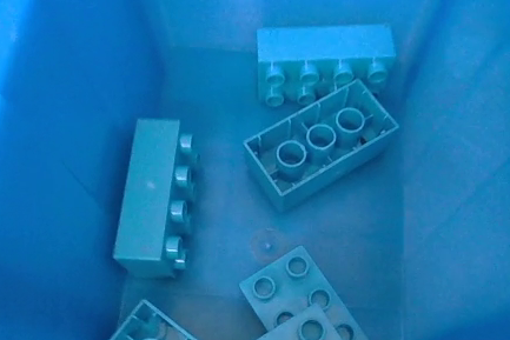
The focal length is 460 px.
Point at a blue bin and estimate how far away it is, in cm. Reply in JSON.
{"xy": [457, 246], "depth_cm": 14.6}
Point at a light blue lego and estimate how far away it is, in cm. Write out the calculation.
Pixel: (303, 153)
Edges: (257, 181), (380, 106)
Size in the image = sqrt((380 - 257)^2 + (181 - 106)^2) = 144 px
Real size ≈ 6.5 cm
Depth = focal length * real size / size in the image = 460 * 6.5 / 144 = 20.8 cm
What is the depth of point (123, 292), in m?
0.199
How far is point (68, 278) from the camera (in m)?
0.154
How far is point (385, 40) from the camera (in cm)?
21.1
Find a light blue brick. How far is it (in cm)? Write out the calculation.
Pixel: (305, 64)
Edges: (258, 68), (394, 63)
Size in the image = sqrt((394 - 258)^2 + (68 - 63)^2) = 136 px
Real size ≈ 6.2 cm
Depth = focal length * real size / size in the image = 460 * 6.2 / 136 = 21.0 cm
